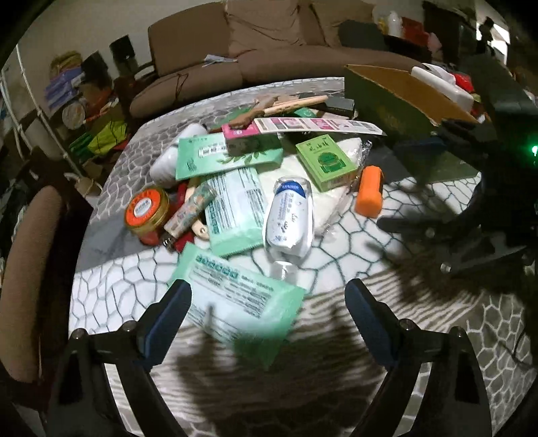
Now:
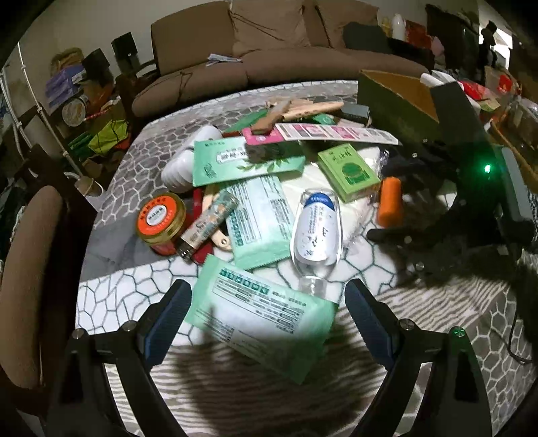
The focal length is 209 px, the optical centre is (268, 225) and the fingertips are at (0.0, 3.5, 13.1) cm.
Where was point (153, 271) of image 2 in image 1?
[140, 260]
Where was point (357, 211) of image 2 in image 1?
[334, 200]
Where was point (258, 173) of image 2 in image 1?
[236, 165]
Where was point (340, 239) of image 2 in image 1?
[311, 225]
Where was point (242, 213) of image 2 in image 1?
[219, 204]
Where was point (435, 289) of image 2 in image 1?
[419, 280]
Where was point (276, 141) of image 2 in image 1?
[252, 134]
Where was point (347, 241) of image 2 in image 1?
[321, 229]
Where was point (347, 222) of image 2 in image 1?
[321, 210]
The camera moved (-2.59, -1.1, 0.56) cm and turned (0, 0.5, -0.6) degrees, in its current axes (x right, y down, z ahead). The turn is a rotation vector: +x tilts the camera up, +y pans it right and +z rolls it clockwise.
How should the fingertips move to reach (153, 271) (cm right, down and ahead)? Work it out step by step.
In image 1: (140, 260)
Lens distortion: too large to triangulate
Depth ≈ 19.9 cm
Right of the camera ≈ -12.5 cm
Down from the camera ≈ 5.0 cm
From the fingertips = (right, down, depth) − fingertips = (-12.5, 5.0, 19.9) − (0.0, 3.5, 13.1) = (-12.5, 1.5, 6.8) cm
Is that point where the fingertips would close? no
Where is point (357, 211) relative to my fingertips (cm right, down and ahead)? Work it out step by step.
In image 1: (334, 200)
Lens distortion: too large to triangulate
Depth ≈ 19.5 cm
Right of the camera ≈ 8.9 cm
Down from the camera ≈ -1.4 cm
From the fingertips = (right, down, depth) − fingertips = (8.9, -1.4, 19.5) − (0.0, 3.5, 13.1) = (8.9, -4.9, 6.4) cm
Is that point where the fingertips would close? no
